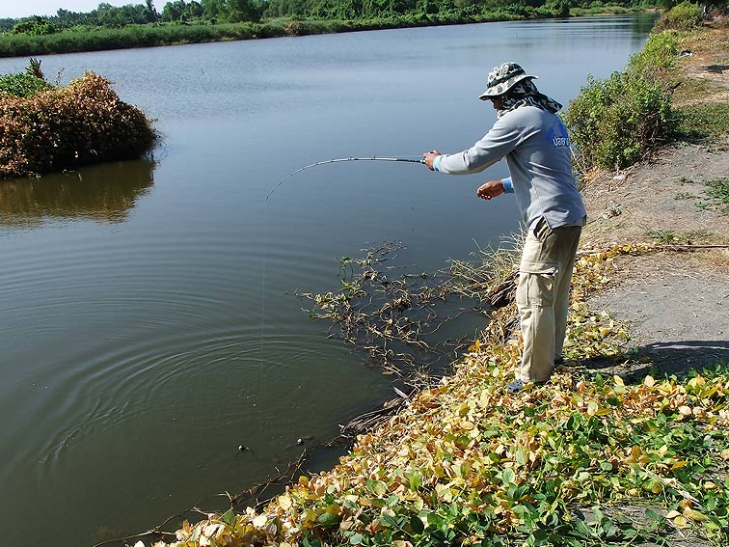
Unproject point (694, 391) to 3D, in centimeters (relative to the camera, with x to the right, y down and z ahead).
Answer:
(203, 72, 389)

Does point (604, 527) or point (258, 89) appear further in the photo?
point (258, 89)

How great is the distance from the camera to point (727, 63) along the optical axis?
2011cm

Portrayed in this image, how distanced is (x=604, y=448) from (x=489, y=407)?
35.4 inches

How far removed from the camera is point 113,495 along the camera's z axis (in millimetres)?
4696

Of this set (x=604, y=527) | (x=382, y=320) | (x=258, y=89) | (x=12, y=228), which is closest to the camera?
(x=604, y=527)

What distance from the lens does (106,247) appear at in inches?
380

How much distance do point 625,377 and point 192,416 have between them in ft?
11.4

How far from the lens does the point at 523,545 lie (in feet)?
9.50

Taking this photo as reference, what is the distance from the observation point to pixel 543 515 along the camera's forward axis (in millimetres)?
3000

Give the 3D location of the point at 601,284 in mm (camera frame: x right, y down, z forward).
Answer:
(2258, 102, 6086)

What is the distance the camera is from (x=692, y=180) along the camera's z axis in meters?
8.99

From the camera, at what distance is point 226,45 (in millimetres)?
53371

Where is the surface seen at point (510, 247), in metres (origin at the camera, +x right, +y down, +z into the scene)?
(2.06, -0.37, 9.05)

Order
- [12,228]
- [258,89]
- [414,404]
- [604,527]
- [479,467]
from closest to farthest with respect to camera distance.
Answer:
[604,527] → [479,467] → [414,404] → [12,228] → [258,89]

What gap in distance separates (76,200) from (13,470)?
8945 mm

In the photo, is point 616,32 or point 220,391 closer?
point 220,391

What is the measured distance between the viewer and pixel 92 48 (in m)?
50.8

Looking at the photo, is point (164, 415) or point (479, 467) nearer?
point (479, 467)

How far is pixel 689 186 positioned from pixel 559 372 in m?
5.62

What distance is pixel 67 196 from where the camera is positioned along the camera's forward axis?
1318cm

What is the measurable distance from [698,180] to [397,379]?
5.80m

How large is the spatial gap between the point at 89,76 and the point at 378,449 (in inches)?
598
